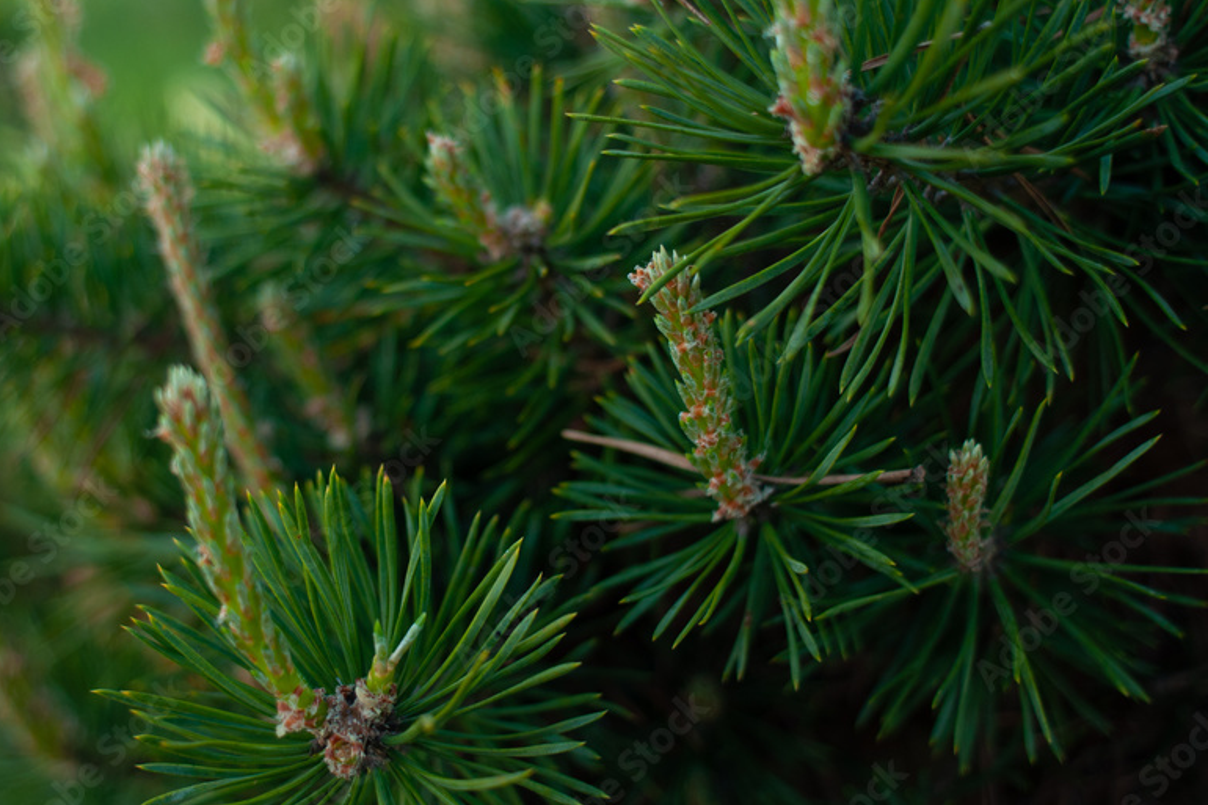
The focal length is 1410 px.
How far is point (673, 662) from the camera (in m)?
0.355
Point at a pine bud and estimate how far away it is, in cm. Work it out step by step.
Position in the image: (228, 543)
Endpoints: (168, 374), (294, 728)
Size in the image = sqrt((294 - 168)**2 + (728 - 374)**2) = 376 px
Actual size ~ 7.0 cm
Distance from the camera = focal length * actual size / size in the image = 1410 * 7.0 / 376 = 26.2 cm
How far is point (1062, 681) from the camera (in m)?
0.321
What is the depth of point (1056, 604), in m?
0.300
